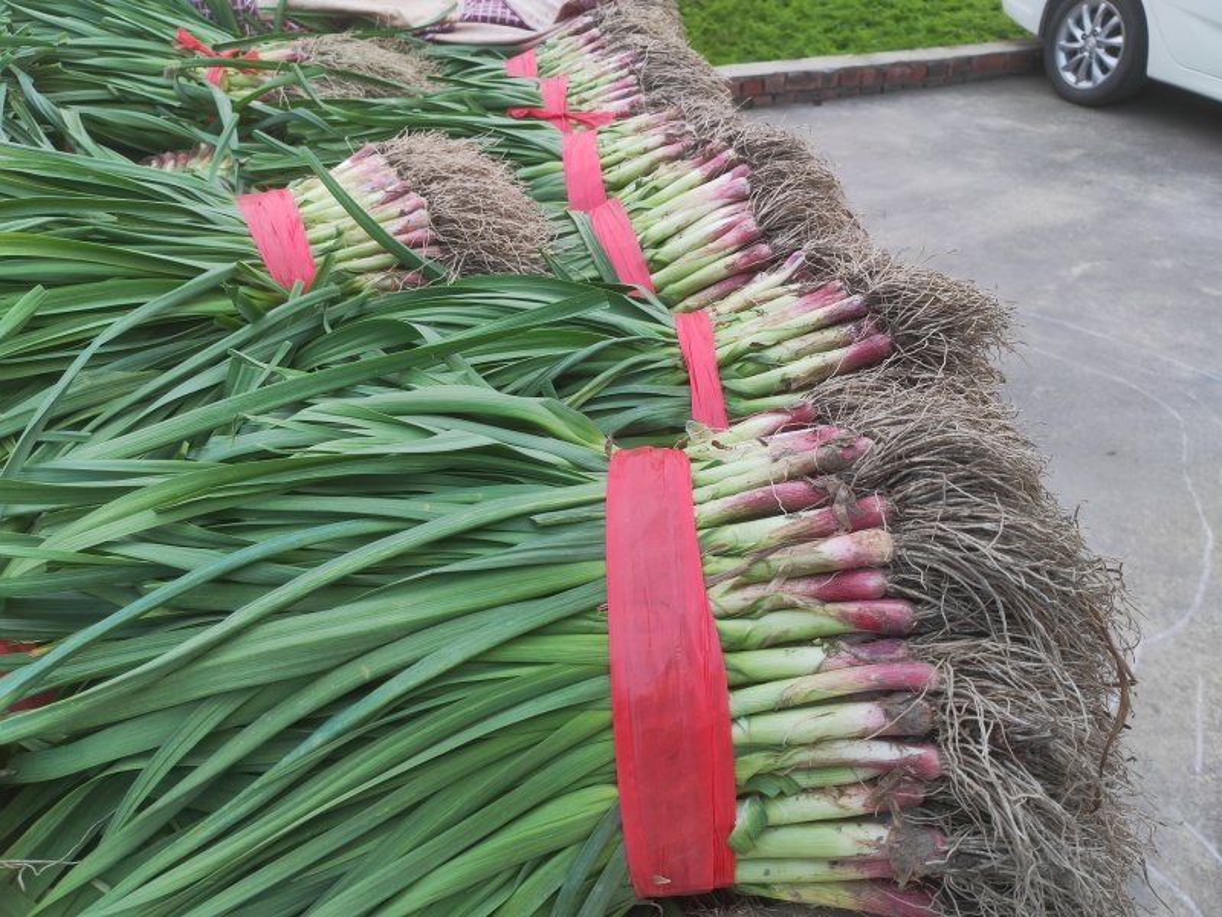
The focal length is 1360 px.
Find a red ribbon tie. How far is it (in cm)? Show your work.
Position in the image: (665, 682)
Endpoints: (646, 447), (686, 893)
Size in pixels = √((686 − 646)² + (893 − 447)²) = 448 px
True size ≈ 19.0 cm
Distance from the camera = focal length × true size / size in pixels = 1360 × 19.0 / 448 = 57.7 cm
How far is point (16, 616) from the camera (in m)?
0.608
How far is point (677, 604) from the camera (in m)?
0.581
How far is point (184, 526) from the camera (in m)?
0.618
